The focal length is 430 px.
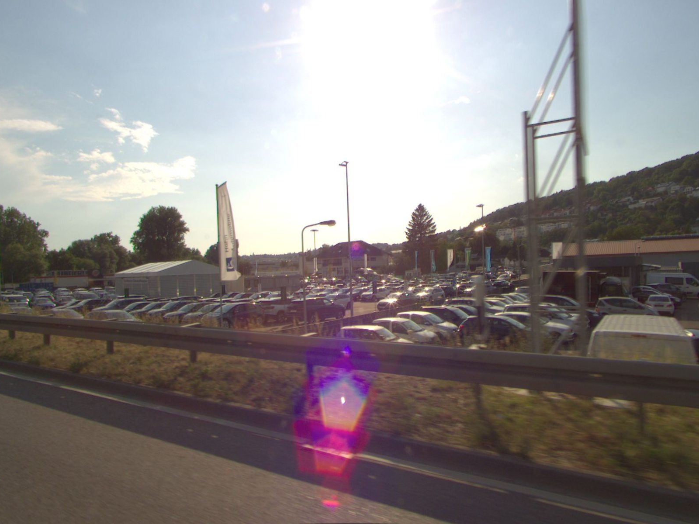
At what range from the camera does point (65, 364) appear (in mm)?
6576

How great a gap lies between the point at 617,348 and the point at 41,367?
10.9 m

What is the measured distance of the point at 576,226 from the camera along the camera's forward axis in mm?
4564

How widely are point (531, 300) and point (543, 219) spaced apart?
0.88 meters

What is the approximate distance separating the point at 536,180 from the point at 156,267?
59.0 metres

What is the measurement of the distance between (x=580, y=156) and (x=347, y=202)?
78.1 feet

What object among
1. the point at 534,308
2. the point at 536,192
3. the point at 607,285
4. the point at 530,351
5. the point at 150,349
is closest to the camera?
the point at 534,308

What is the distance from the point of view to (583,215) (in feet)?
14.8

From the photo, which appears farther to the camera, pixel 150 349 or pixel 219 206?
pixel 219 206

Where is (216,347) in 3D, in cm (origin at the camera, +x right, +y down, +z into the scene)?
(-168, 104, 538)

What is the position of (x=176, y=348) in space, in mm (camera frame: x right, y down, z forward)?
(-2328, 1114, 5726)

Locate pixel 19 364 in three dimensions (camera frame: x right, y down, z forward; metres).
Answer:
(-5.25, 1.57, 6.77)

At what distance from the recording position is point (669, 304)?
2988 centimetres

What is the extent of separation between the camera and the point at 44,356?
701 centimetres

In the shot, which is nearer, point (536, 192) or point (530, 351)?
point (536, 192)

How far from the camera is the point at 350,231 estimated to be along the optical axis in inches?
1111

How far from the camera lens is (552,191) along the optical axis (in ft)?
17.0

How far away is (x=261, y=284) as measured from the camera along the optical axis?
56.0 metres

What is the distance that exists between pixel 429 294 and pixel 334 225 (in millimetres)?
30966

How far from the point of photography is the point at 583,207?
4.56 meters

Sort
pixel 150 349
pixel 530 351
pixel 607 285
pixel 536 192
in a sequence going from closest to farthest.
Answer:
pixel 536 192 → pixel 530 351 → pixel 150 349 → pixel 607 285

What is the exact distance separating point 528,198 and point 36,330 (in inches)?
323

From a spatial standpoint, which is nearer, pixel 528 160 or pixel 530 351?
pixel 528 160
